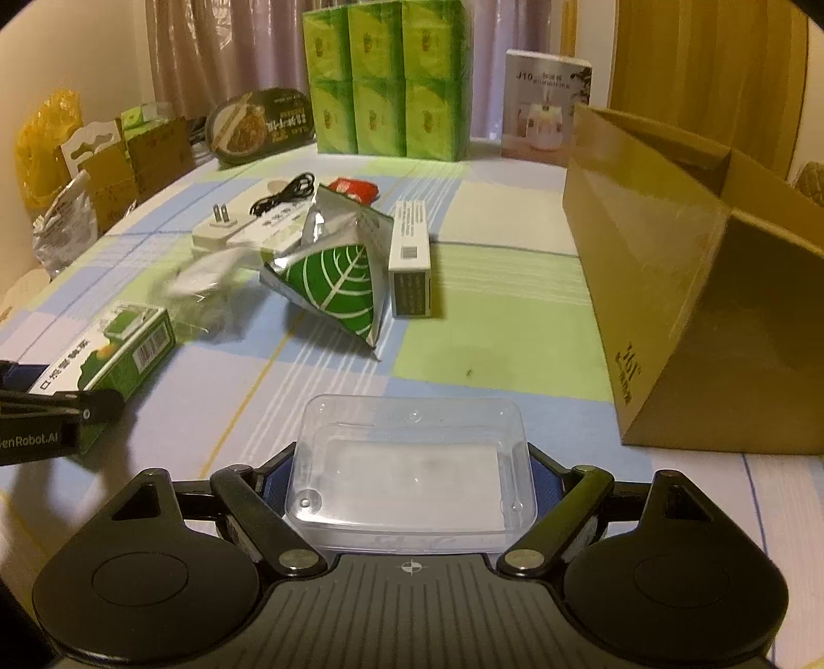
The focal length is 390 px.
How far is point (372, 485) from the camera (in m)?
0.109
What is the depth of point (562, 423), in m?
0.192
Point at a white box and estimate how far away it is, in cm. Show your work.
Pixel: (410, 270)
Endpoints: (389, 258), (429, 258)
Size in the image = 429 - 389 = 40 px
Physical size ≈ 2.6 cm
Distance = focal length * physical size / size in the image = 390 * 2.6 / 40 = 25.4 cm
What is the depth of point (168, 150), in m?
1.032
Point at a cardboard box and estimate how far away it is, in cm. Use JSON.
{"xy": [702, 256], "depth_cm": 11.1}
